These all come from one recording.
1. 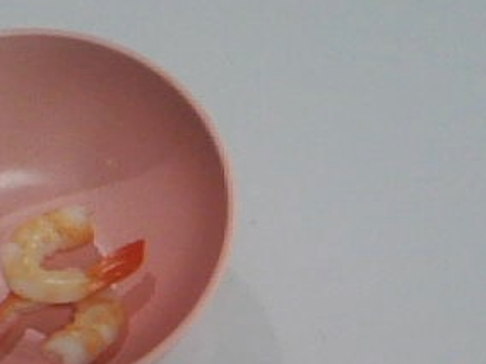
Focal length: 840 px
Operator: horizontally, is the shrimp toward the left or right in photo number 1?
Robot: left
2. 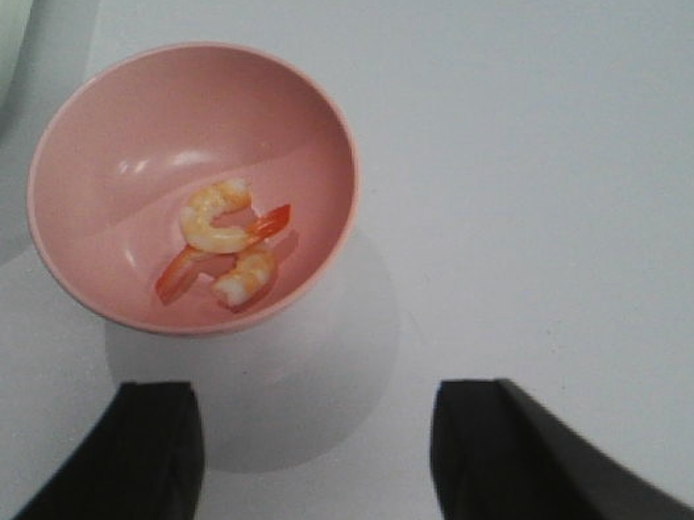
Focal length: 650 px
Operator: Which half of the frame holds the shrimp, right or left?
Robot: left
